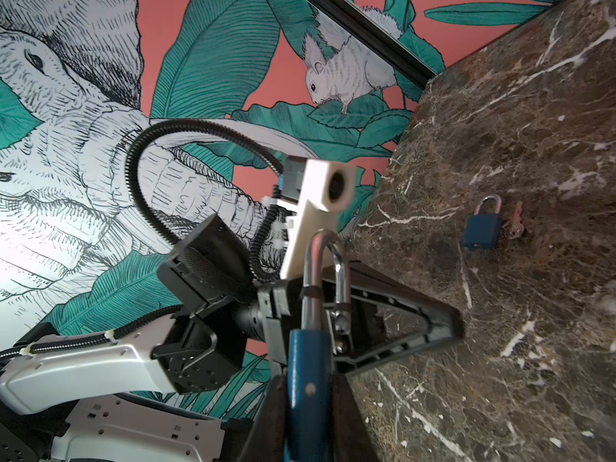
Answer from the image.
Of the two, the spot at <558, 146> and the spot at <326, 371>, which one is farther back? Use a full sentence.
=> Between the spot at <558, 146> and the spot at <326, 371>, the greater distance from the camera belongs to the spot at <558, 146>.
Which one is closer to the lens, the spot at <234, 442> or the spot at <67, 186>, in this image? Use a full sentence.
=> Depth-wise, of the spot at <234, 442> and the spot at <67, 186>, the nearer is the spot at <234, 442>.
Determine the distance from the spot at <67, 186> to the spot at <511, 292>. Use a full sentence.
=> In the real scene, the spot at <67, 186> and the spot at <511, 292> are separated by 30.7 in, point to point.
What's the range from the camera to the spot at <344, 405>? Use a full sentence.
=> Relative to the camera, the spot at <344, 405> sits at a depth of 2.7 in.
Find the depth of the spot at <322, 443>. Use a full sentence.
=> From the lens, the spot at <322, 443> is about 2.4 in away.
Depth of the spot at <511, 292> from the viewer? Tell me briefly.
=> The depth at the spot at <511, 292> is 9.8 in.
